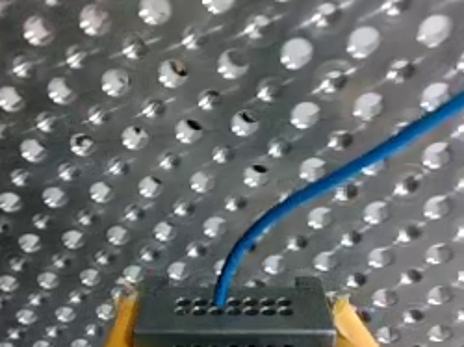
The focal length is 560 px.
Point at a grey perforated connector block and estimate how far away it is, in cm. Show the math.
Pixel: (262, 336)
Edges: (134, 326), (333, 326)
Size in the image = 333 − 134 = 199 px
Actual size ≈ 4.3 cm
Depth = focal length × actual size ÷ size in the image = 560 × 4.3 ÷ 199 = 12.1 cm
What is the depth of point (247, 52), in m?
0.174
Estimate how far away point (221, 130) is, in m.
0.190
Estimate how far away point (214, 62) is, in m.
0.177
